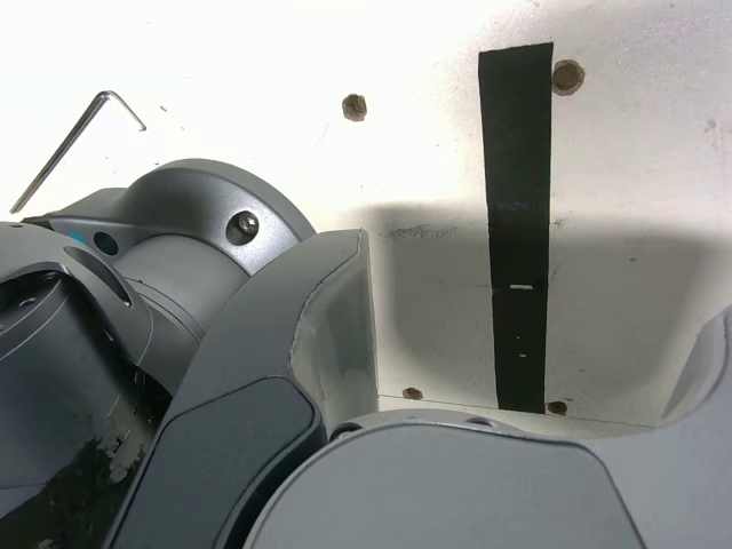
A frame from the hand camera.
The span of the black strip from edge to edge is 20 millimeters.
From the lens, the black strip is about 153 millimeters away.
